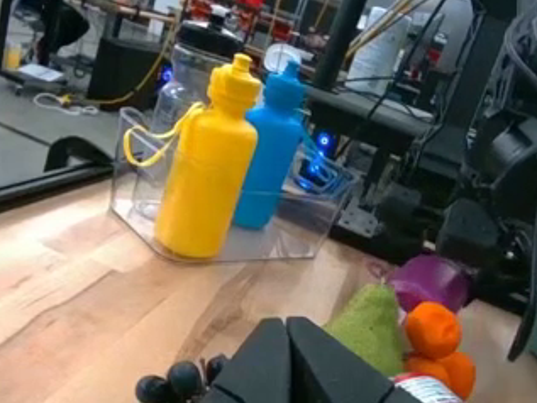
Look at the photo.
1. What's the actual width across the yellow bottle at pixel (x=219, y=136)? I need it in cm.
Close to 6.6 cm.
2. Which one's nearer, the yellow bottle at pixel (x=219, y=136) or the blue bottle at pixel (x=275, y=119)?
The yellow bottle is closer to the camera.
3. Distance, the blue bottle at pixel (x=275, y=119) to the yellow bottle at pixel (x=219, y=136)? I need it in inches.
They're about 5.2 in apart.
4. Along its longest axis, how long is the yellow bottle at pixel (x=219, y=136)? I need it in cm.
It comes to about 19.2 cm.
